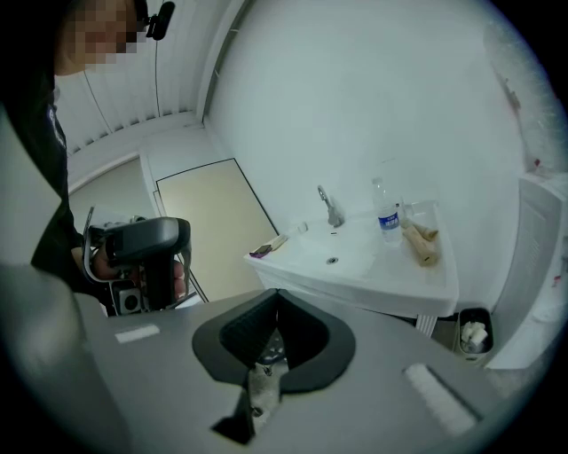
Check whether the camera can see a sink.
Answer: Yep.
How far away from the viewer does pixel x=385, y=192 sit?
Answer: 33.0 centimeters.
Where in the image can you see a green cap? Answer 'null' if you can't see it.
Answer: null
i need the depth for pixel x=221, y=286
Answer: 105.2 centimeters.
